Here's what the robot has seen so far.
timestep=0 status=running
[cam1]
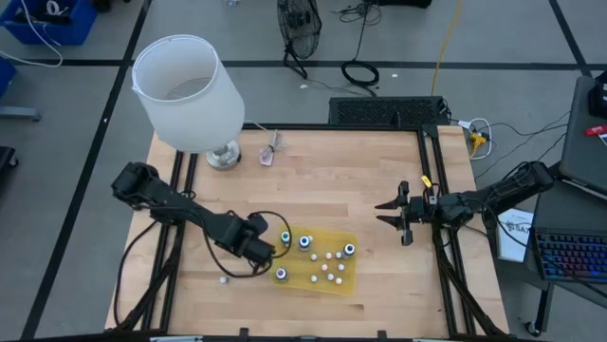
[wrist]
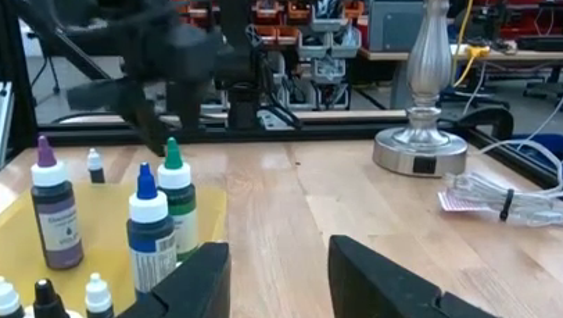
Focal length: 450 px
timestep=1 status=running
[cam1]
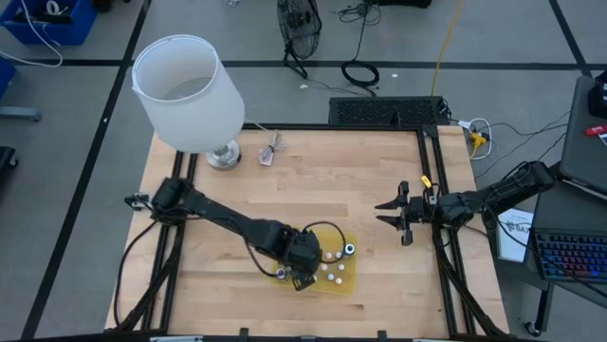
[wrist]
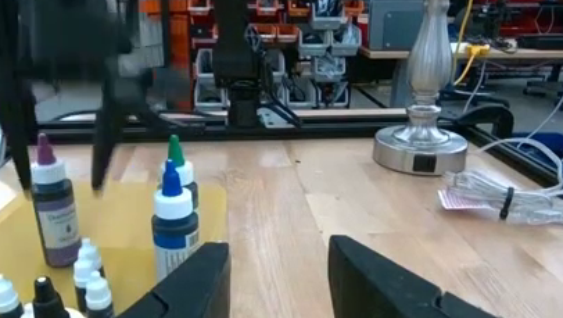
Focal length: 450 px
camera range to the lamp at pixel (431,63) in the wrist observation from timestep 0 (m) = 0.601
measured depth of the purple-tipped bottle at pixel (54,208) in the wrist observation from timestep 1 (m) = 0.360
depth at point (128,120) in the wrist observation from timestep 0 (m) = 0.427
